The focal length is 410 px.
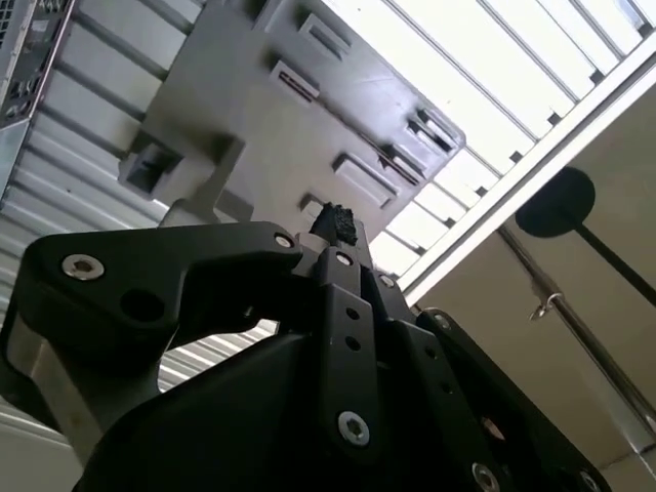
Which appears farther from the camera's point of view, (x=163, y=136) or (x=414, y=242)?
(x=414, y=242)

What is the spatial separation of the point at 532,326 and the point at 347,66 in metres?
1.558

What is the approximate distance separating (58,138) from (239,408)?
1.155 feet

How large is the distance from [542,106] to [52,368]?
364 mm

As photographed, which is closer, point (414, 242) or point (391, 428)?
point (391, 428)

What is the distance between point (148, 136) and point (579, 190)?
1.275 metres

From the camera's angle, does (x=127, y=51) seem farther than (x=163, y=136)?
No

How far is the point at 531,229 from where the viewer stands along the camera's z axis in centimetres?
129.5

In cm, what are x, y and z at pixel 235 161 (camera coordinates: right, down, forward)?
(-6.6, -6.1, 29.3)

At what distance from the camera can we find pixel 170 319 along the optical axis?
68 millimetres

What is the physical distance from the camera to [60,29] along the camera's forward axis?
27.5cm

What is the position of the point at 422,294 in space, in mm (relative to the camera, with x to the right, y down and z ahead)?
(100, 51, 422)

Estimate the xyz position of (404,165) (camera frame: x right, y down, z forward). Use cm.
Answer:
(6.4, -6.6, 33.7)

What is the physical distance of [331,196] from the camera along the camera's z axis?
353mm

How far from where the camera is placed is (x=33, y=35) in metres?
0.249

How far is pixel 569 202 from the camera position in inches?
48.47

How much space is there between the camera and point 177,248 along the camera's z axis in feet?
0.279

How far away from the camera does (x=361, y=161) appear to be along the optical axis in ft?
1.104

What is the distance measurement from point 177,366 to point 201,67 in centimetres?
33.5

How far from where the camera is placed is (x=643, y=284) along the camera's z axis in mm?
894

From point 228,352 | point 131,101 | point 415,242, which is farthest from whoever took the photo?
point 228,352

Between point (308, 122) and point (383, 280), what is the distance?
0.224 meters

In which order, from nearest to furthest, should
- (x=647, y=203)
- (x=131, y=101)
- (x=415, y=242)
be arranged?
(x=131, y=101) → (x=415, y=242) → (x=647, y=203)
